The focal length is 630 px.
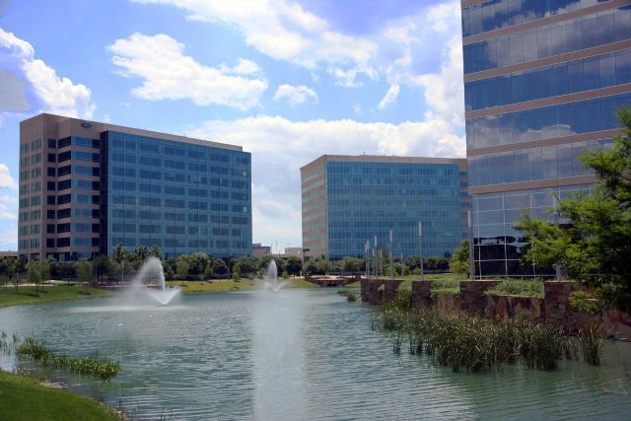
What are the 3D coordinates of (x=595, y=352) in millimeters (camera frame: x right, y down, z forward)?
(11727, 5935, 26297)

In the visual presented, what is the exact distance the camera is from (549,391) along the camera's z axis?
21.9 meters

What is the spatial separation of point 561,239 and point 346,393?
917cm

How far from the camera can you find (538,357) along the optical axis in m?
25.9

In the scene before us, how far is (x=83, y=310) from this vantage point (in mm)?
72375

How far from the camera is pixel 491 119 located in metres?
60.9

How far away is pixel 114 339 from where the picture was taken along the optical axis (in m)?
40.8

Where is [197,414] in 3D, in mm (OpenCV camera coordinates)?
(-3740, 6479, 19969)

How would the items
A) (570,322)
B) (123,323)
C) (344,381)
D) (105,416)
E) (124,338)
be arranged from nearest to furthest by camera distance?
(105,416)
(344,381)
(570,322)
(124,338)
(123,323)

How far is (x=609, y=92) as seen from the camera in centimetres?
5491

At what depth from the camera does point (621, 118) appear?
19.6 m

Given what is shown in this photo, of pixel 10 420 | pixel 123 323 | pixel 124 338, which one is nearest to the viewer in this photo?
pixel 10 420

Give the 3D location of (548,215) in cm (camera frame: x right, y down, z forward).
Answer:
(2119, 45, 5716)

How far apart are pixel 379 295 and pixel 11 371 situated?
166 feet

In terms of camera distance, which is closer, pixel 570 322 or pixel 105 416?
pixel 105 416

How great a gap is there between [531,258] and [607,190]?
3.49m

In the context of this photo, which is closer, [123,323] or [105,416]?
[105,416]

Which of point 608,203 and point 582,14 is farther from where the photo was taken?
point 582,14

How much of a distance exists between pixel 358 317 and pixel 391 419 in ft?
121

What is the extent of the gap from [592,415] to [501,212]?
42.2 m

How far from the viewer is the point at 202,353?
33.8m

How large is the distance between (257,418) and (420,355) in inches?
522

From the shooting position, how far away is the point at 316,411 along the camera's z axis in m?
19.9
